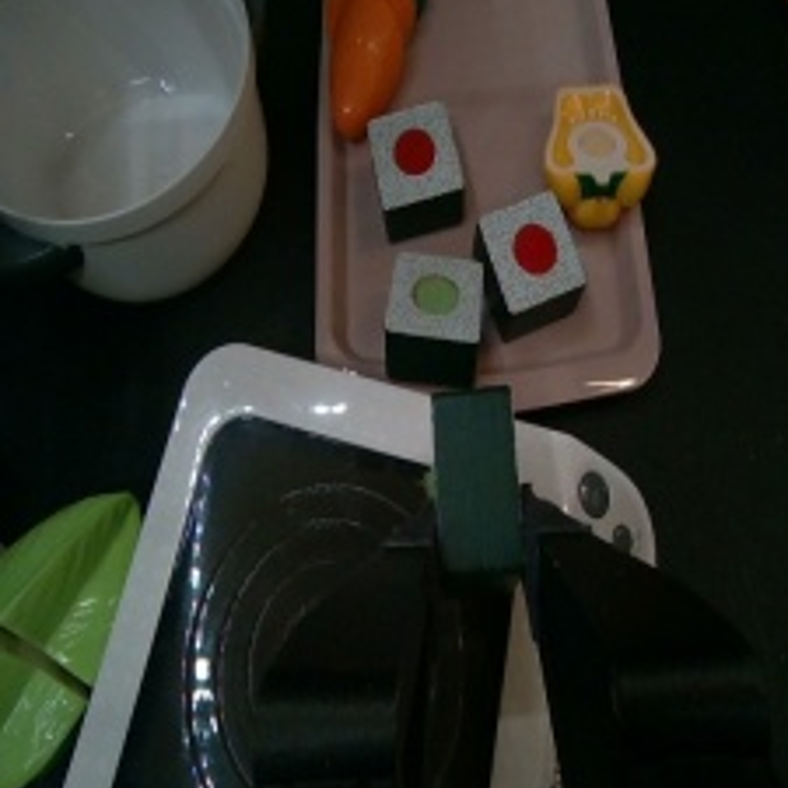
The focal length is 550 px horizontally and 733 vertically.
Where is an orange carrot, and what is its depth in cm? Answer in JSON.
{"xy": [369, 36], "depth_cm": 27.3}
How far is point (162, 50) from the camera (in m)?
0.27
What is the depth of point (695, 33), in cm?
31.3
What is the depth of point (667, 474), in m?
0.24
